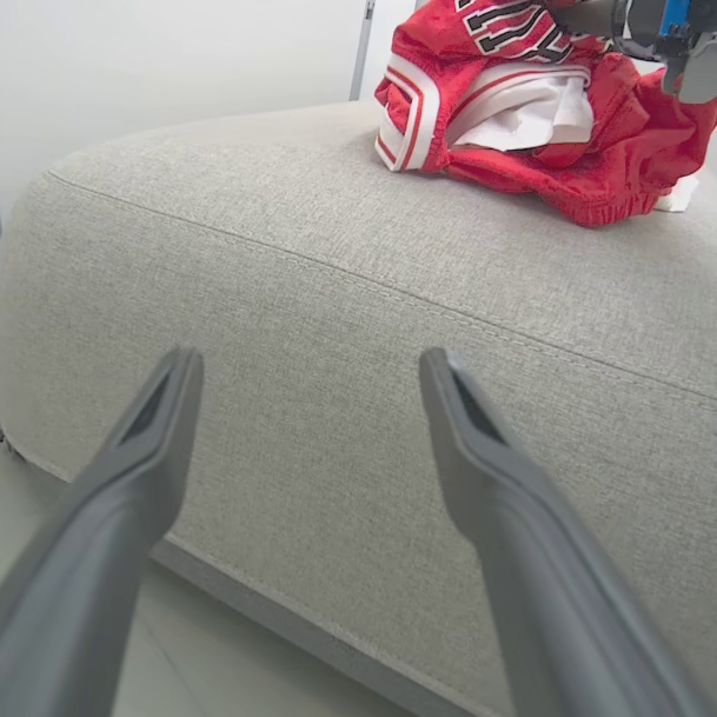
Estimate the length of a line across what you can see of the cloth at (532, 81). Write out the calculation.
Physical size ≈ 20.0 cm
Edge pixels: (393, 41), (710, 134)
Size in the image = √((710 − 393)² + (134 − 41)²) = 330 px
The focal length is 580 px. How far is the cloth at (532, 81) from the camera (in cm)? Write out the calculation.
Distance from the camera = focal length × physical size / size in the image = 580 × 20.0 / 330 = 35.2 cm
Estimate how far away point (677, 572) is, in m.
0.244
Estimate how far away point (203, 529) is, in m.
0.375
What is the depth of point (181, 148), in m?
0.395
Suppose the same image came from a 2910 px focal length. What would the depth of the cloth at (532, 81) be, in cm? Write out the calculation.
Distance from the camera = focal length × physical size / size in the image = 2910 × 20.0 / 330 = 176.4 cm
